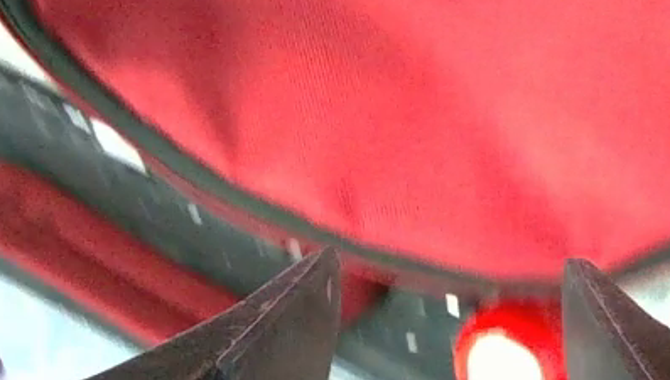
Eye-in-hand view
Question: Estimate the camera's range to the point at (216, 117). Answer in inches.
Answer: 9.0 in

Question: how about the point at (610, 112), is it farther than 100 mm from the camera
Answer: Yes

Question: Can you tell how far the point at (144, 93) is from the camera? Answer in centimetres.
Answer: 23.4 cm

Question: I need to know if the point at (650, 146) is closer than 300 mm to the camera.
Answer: Yes

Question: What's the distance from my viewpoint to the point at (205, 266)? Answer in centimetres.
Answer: 36.7 cm

